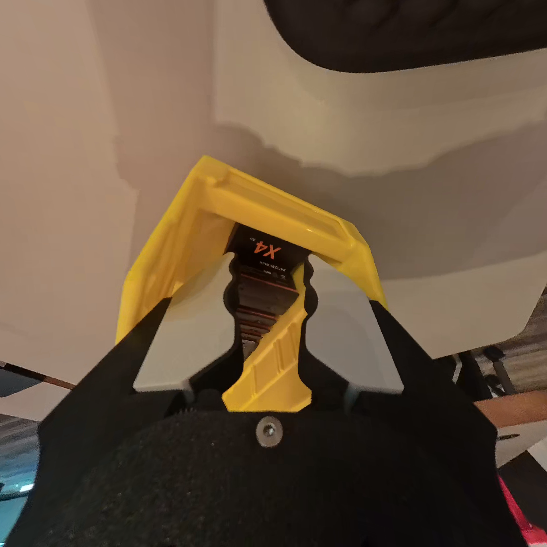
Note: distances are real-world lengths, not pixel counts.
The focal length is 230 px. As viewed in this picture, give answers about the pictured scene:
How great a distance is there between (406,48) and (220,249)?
14.2 centimetres

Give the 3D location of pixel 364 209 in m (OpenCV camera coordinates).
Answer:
(0.067, -0.047, 0.169)

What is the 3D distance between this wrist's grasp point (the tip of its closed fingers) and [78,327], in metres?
0.23

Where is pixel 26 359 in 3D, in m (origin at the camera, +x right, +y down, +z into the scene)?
(-0.287, 0.099, 0.267)

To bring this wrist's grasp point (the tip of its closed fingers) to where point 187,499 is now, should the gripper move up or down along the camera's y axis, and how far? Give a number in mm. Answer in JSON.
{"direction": "down", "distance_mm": 49}

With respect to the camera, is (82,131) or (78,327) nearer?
(82,131)

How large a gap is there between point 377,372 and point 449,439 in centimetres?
1.9

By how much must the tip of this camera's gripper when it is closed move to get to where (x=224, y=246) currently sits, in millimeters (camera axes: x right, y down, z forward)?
(-35, -11, 25)

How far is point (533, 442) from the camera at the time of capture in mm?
372

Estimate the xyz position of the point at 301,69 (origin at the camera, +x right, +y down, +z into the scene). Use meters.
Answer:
(0.014, -0.101, 0.113)

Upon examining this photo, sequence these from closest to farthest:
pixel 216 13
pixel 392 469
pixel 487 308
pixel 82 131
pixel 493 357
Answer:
pixel 392 469
pixel 216 13
pixel 82 131
pixel 487 308
pixel 493 357

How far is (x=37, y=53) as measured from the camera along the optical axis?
0.10 m

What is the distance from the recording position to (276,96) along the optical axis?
120 mm

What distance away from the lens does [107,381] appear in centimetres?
6.2

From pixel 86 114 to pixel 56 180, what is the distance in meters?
0.05

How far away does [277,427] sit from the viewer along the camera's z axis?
0.05 metres

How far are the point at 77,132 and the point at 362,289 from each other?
0.570 feet

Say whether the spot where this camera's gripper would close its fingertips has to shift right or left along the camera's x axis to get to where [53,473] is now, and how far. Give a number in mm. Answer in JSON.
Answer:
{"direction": "left", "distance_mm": 43}

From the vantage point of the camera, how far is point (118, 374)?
0.06 meters

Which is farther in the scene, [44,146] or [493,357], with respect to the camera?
[493,357]

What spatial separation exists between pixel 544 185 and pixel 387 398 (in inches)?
8.61

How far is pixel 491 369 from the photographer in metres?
2.05

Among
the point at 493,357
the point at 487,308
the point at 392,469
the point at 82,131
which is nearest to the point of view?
the point at 392,469

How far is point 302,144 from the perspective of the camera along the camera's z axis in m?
0.14

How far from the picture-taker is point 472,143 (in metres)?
0.14

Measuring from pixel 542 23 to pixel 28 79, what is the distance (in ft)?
0.75

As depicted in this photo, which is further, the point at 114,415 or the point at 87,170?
the point at 87,170
